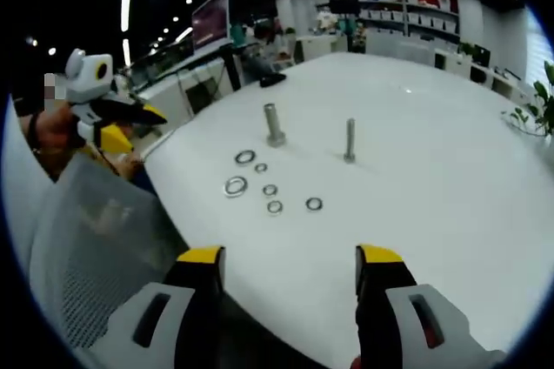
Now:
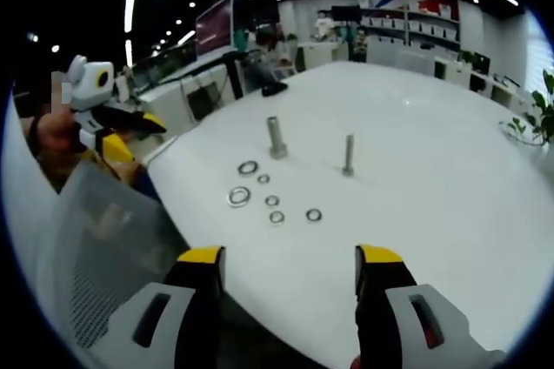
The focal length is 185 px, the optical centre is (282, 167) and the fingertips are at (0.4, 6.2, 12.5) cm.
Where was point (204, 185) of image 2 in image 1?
[201, 176]
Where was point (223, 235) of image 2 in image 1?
[220, 227]
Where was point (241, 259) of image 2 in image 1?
[238, 253]
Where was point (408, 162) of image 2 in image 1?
[410, 149]
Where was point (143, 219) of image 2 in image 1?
[141, 214]
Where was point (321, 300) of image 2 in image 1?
[322, 296]
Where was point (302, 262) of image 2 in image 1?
[301, 255]
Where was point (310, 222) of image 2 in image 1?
[310, 212]
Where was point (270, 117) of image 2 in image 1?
[267, 104]
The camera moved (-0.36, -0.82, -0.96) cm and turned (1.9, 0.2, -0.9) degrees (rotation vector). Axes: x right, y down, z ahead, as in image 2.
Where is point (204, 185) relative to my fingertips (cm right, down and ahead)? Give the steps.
In image 1: (201, 176)
Lens distortion: small
Without the rotation = (201, 176) rotated by (-1.9, -0.2, 0.9) degrees = (200, 181)
Parallax in x = 200 − 204 = -4 px, too small to triangulate
Depth ≈ 28.4 cm
Right of the camera ≈ -12.7 cm
Down from the camera ≈ 3.1 cm
Offset = (right, down, depth) − fingertips = (-12.7, 3.1, 28.4) − (0.4, 6.2, 12.5) = (-13.1, -3.1, 15.9) cm
Would closing now pinch that exact spot? no
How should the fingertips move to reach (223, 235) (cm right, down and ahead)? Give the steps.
In image 1: (220, 227)
Lens distortion: small
Without the rotation = (220, 227) rotated by (-1.9, -0.2, 0.9) degrees = (218, 233)
Parallax in x = 218 − 223 = -5 px, too small to triangulate
Depth ≈ 20.7 cm
Right of the camera ≈ -7.2 cm
Down from the camera ≈ 8.3 cm
Offset = (right, down, depth) − fingertips = (-7.2, 8.3, 20.7) − (0.4, 6.2, 12.5) = (-7.6, 2.1, 8.2) cm
Would closing now pinch that exact spot? no
